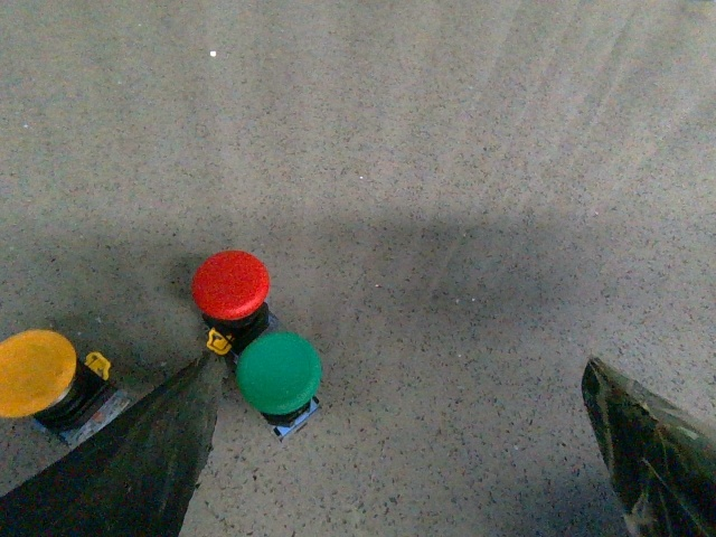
Of point (317, 474) and point (649, 95), which has the smaller depth? Answer: Point (317, 474)
does the camera sit more than 30 inches from point (207, 154)
Answer yes or no. Answer: No
Between point (207, 154) and point (317, 474), how far is it? Say it as you would aloud. Answer: Ten inches
Determine whether point (378, 383) is located at a distance greater than 21 inches from the camera. Answer yes or no. Answer: No
